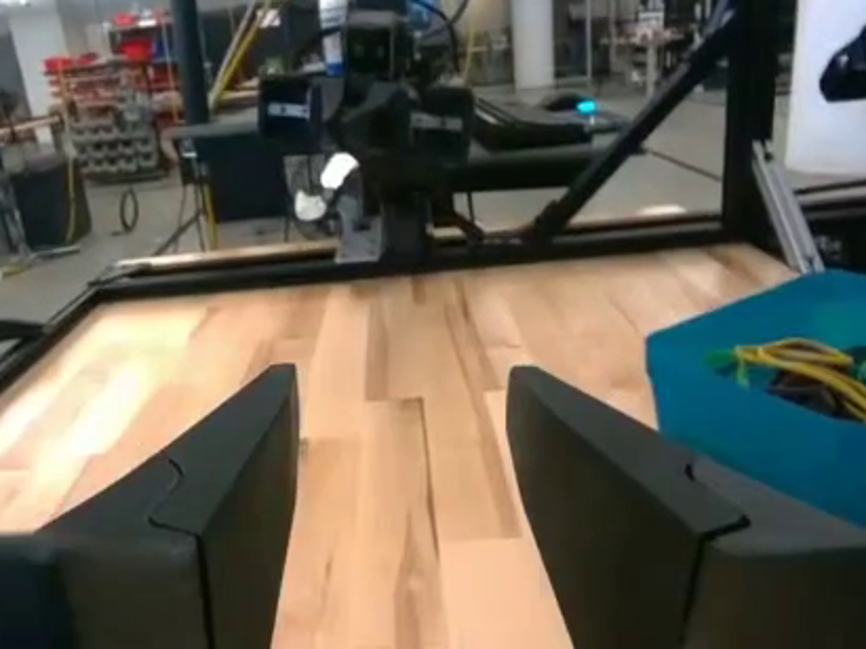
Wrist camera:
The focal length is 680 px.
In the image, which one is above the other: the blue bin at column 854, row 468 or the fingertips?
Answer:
the fingertips
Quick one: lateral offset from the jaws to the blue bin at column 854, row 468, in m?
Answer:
right: 0.200 m
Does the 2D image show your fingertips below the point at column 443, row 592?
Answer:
no
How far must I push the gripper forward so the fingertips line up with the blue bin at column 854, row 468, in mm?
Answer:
around 138 mm
